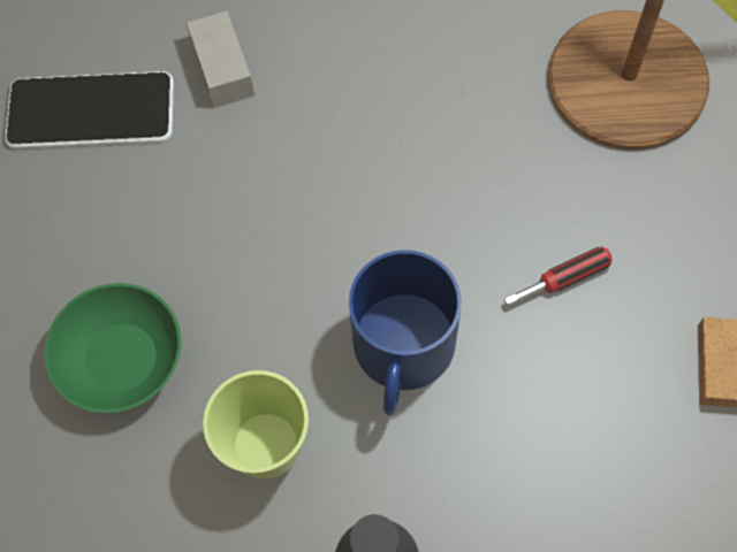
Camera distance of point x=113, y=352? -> 38.6 inches
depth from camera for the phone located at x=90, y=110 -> 42.2 inches
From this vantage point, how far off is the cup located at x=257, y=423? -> 37.5 inches
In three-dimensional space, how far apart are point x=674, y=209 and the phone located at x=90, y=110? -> 22.0 inches
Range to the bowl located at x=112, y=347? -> 38.7 inches
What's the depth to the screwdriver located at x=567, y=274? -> 38.7 inches
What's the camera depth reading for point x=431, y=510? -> 36.4 inches
